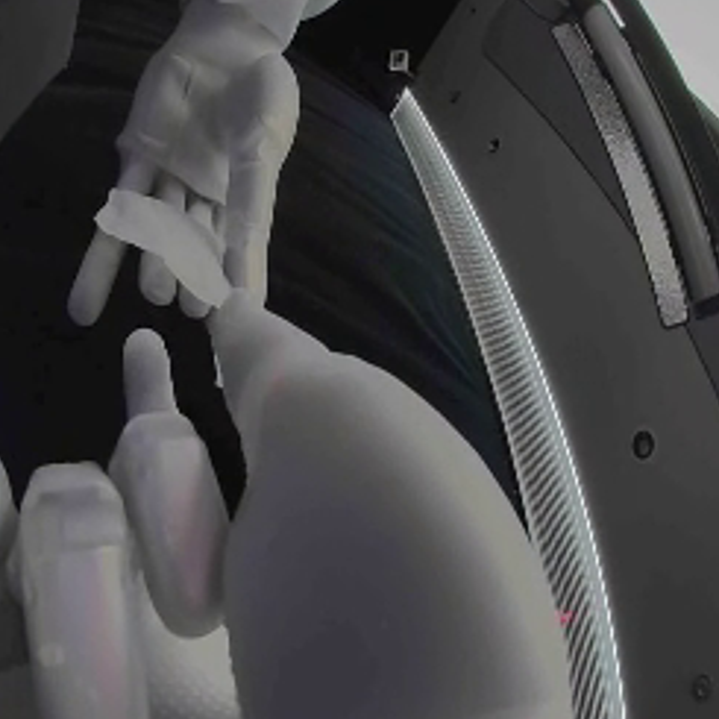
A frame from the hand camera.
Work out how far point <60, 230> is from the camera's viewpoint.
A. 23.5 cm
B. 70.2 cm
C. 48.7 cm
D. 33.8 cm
B
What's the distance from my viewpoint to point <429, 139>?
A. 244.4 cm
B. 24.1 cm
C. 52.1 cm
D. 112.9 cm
A
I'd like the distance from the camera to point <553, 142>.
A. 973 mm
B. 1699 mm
B
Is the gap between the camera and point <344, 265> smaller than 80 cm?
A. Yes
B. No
B
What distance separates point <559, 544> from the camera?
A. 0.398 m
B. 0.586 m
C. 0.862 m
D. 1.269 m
D
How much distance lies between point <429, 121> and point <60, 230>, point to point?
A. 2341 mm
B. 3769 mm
A
